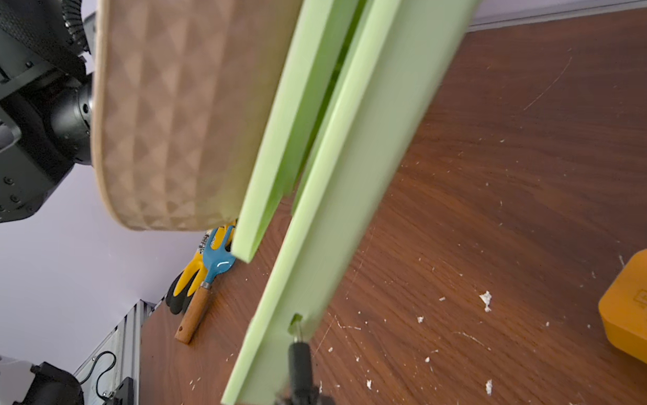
[request] Say the depth of point 270,290. Give it in cm. Digits only.
[reply] 9.9
[request] What depth would a depth sensor at the camera report for point 131,114, in cm? Digits only.
[reply] 8.3
[request] Tell me which of point 190,112 and point 616,111 is more distant from the lens.
[reply] point 616,111
[request] camera to point 127,115 distance pls
Give it in cm. Digits only.
[reply] 8.3
[request] Am I right that point 157,272 is closer to the camera than point 221,104, or not? (Y/N)
[reply] N
[request] Can you measure point 127,115 to point 616,111, in cm? Digits only.
[reply] 36.8
